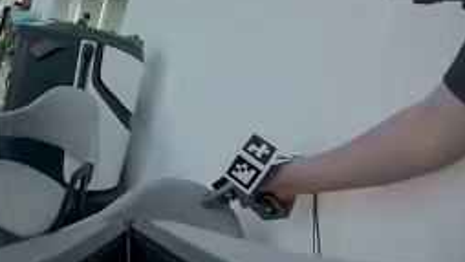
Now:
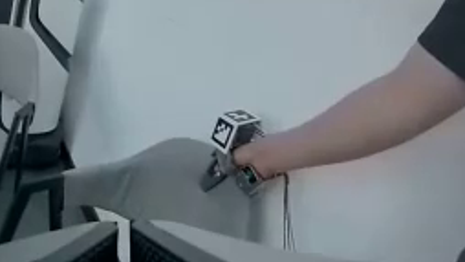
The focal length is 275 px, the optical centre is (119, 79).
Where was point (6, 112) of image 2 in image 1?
[67, 169]
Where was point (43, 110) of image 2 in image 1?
[102, 169]
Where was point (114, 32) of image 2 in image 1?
[174, 91]
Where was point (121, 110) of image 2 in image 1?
[181, 172]
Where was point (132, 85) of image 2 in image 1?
[192, 146]
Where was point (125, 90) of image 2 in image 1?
[185, 151]
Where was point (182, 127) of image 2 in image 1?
hidden
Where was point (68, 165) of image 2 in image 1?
hidden
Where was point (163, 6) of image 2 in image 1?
[221, 65]
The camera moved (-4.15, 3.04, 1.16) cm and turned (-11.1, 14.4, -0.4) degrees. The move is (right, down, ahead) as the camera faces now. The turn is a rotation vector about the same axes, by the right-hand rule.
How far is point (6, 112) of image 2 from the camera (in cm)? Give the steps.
Same point in image 1: (67, 169)
Lens distortion: too large to triangulate
Depth by eye ≈ 131.0 cm
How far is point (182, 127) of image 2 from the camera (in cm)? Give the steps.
Same point in image 1: hidden, so can't triangulate
Depth by eye ≈ 84.7 cm
